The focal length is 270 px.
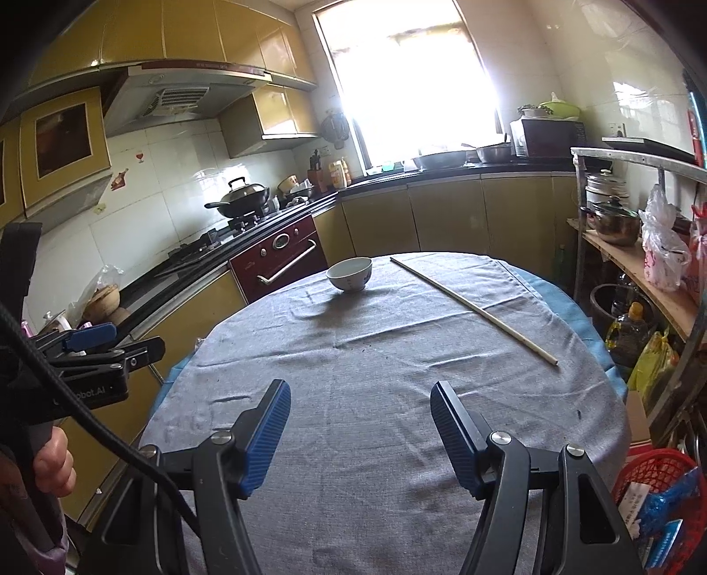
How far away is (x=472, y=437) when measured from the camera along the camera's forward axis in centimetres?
7.8

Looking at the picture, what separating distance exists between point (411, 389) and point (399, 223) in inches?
53.77

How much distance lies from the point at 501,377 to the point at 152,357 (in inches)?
15.01

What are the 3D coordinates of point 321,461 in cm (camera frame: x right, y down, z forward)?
(-4.3, 17.9, 28.7)

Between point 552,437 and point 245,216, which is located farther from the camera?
point 245,216

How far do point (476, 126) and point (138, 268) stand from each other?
234.2 cm

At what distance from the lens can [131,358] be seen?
5.06 inches

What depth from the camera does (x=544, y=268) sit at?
1.324 metres

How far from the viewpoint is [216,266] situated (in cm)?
80.5

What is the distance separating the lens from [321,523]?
0.215 m

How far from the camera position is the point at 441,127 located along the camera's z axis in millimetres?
1652

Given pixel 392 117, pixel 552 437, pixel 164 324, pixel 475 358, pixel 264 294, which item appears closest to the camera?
pixel 552 437

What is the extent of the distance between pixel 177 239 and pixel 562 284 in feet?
7.119

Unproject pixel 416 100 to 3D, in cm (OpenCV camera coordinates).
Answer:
(44.8, -161.4, 158.1)

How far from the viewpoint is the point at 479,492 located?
0.203 ft

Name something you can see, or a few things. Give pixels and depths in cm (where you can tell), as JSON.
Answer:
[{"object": "red basket", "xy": [663, 486]}, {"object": "long thin pale stick", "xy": [481, 312], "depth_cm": 44.3}, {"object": "grey cloth", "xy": [376, 376], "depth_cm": 39.2}, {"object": "pot", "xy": [616, 220]}, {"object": "white bowl", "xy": [349, 274]}]

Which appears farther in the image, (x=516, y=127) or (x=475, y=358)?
(x=516, y=127)

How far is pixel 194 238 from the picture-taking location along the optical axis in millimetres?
1259
